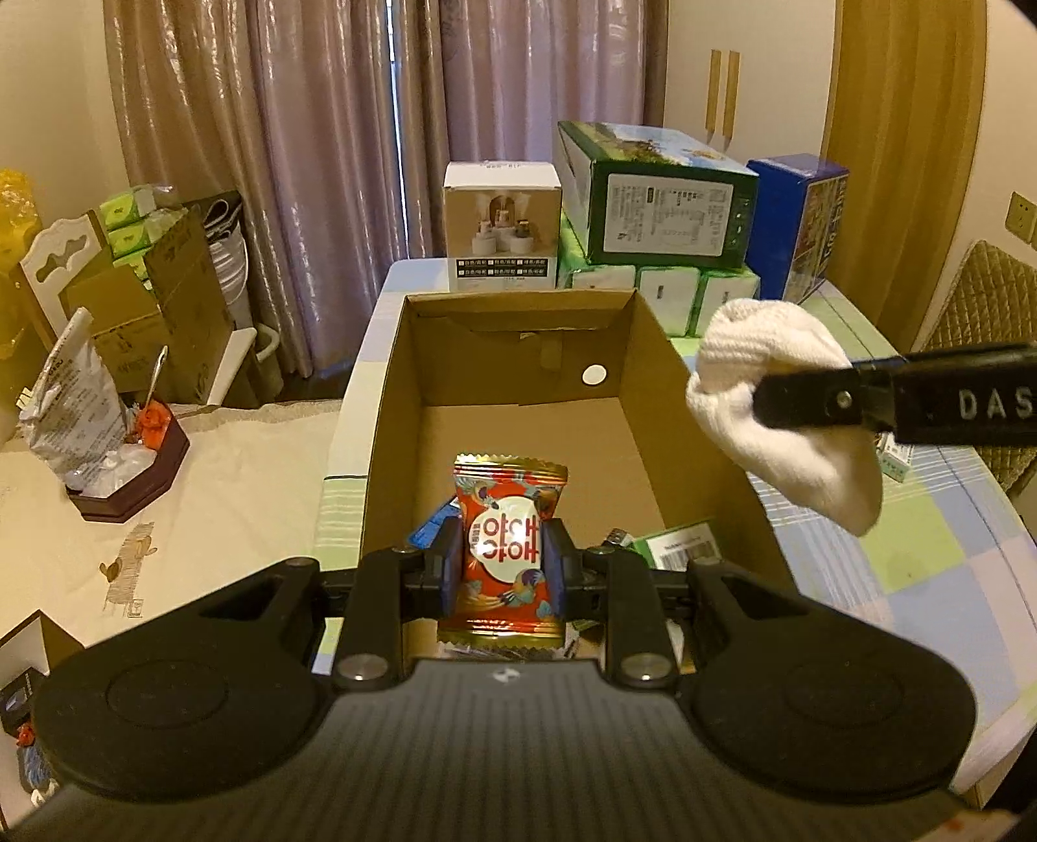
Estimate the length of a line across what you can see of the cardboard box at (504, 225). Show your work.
Actual span ~ 13.0 cm
Endpoints: (445, 227), (559, 225)
Span in pixels = sqrt((559 - 445)**2 + (227 - 225)**2) = 114 px
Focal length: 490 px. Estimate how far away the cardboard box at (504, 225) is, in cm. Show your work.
Depth = focal length * actual span / span in pixels = 490 * 13.0 / 114 = 55.9 cm
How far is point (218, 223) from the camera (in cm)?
113.9
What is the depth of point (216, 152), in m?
1.226
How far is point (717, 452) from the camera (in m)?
0.287
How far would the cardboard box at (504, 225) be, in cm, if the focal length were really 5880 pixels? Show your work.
Depth = focal length * actual span / span in pixels = 5880 * 13.0 / 114 = 670.5 cm
